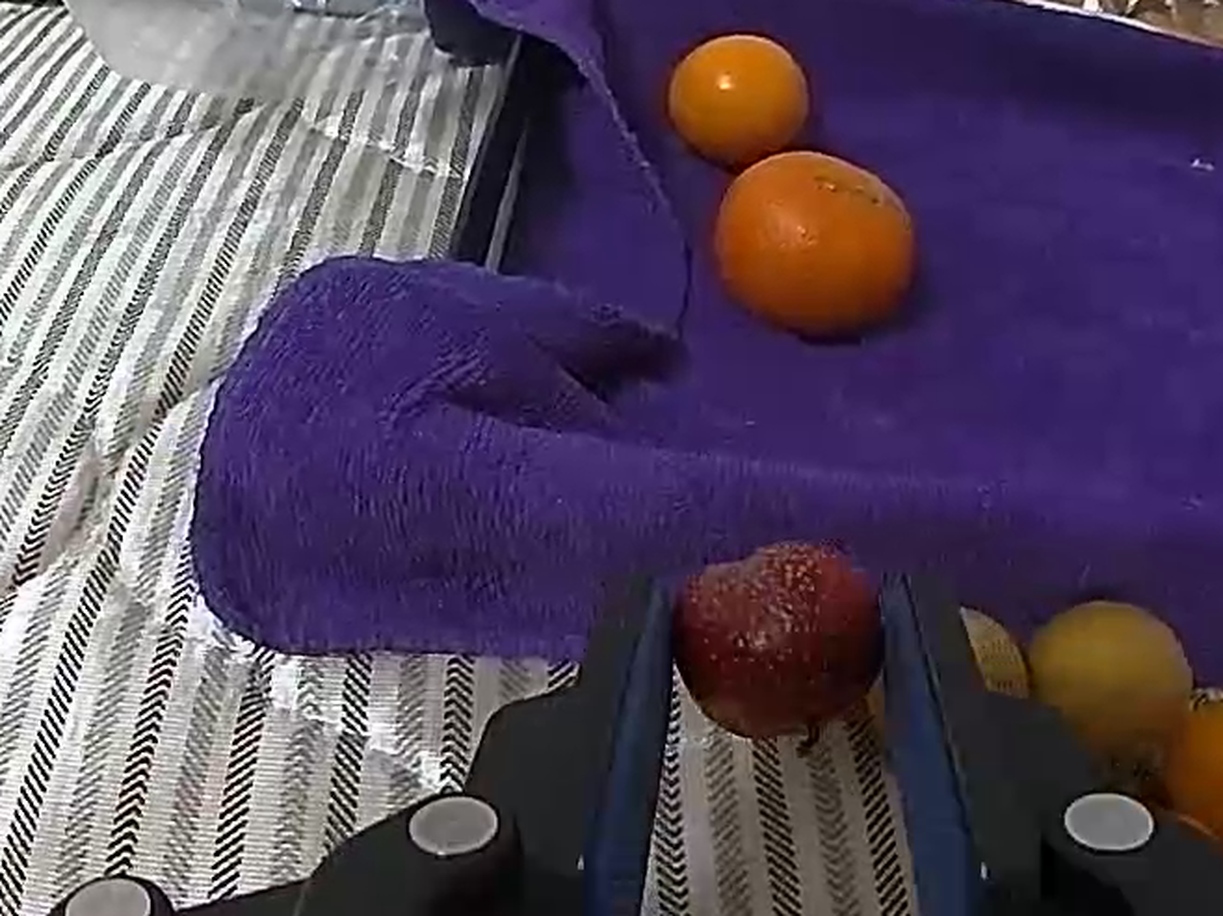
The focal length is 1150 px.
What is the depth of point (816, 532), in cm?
16.0
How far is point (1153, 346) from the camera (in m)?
0.258
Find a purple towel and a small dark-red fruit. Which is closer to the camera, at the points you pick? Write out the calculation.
Purple towel: at (1073, 404), depth: about 23.5 cm
Small dark-red fruit: at (779, 636), depth: about 11.3 cm
Compare the depths: 11.3 < 23.5
Closer to the camera: small dark-red fruit
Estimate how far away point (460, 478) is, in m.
0.151
